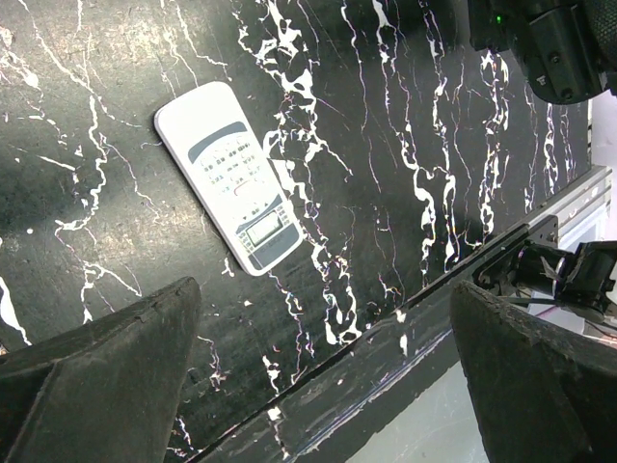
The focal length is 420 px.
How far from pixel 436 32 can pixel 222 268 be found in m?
0.296

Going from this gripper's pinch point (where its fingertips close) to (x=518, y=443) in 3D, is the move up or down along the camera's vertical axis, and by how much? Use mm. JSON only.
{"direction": "down", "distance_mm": 30}

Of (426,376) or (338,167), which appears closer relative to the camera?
(338,167)

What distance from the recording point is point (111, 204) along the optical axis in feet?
0.857

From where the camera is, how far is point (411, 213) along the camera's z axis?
0.419 metres

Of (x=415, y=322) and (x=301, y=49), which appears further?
(x=415, y=322)

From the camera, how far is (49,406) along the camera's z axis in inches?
2.83

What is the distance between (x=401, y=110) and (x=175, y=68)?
206 mm

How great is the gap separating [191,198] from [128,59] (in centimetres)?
9.1

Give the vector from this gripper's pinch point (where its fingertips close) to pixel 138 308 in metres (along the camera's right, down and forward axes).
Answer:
(-0.051, 0.001, -0.036)

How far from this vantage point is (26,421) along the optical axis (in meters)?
0.067

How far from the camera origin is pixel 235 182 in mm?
286

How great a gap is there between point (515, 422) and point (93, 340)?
0.098 meters

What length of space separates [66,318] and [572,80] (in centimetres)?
32.1

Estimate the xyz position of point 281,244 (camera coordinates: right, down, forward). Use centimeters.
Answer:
(-2.0, 1.0, 31.7)

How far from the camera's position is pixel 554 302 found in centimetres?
50.6

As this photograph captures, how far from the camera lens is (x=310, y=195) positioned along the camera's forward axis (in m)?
0.344

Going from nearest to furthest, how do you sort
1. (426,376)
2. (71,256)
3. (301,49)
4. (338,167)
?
(71,256)
(301,49)
(338,167)
(426,376)

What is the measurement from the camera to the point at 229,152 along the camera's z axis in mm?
280

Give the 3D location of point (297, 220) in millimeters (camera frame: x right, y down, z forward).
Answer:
(-8, -9, 323)

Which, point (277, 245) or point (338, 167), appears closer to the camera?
point (277, 245)

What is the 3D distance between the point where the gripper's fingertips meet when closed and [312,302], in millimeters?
223

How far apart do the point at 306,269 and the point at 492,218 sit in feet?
0.917

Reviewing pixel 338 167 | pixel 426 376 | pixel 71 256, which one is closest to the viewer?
pixel 71 256

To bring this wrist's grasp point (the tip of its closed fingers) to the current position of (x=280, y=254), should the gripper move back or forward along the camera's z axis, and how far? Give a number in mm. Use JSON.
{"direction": "forward", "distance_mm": 170}

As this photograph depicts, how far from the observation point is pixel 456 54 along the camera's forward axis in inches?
16.20

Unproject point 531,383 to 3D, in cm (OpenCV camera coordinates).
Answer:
(4.8, 3.3, 8.7)
